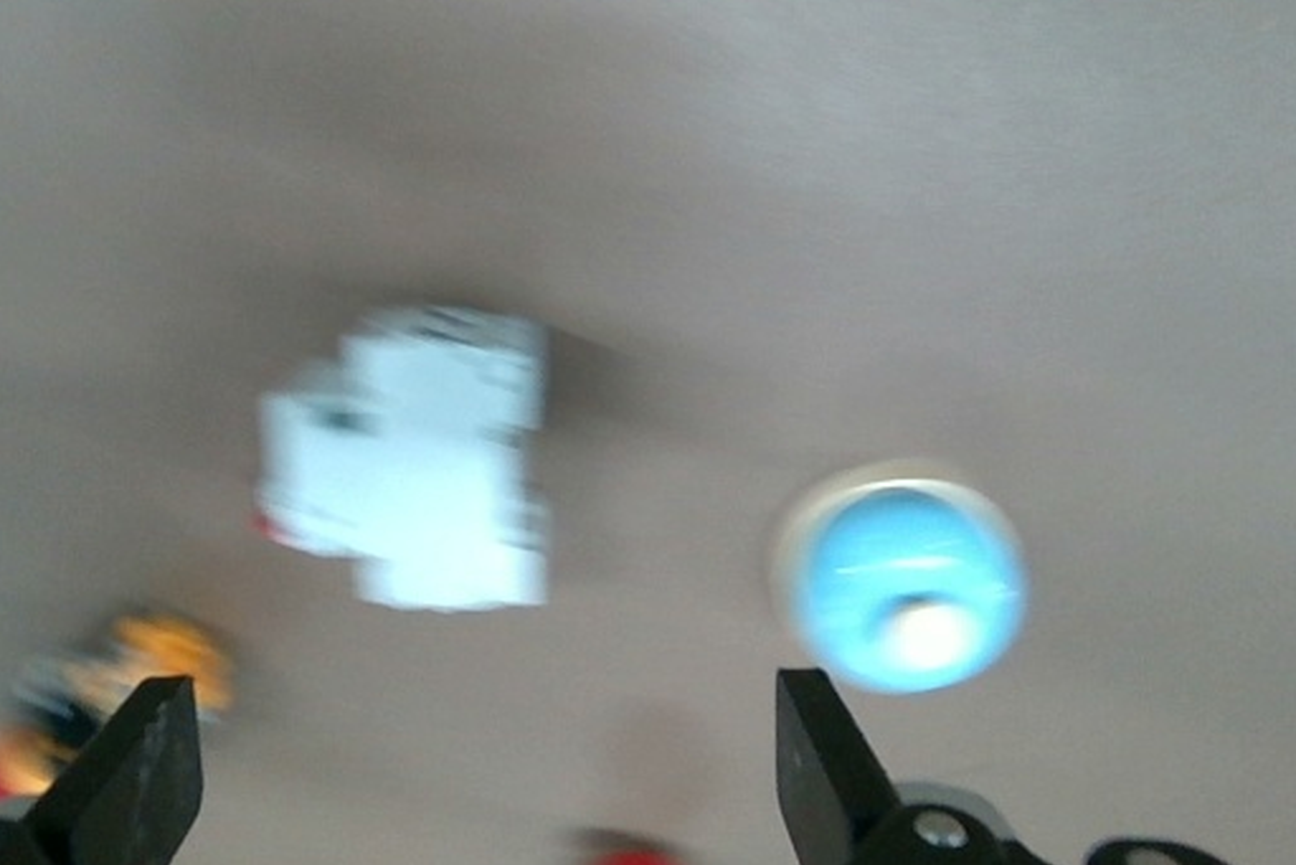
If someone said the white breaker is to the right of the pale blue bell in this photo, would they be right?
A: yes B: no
B: no

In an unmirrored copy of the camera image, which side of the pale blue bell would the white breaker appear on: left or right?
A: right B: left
B: left

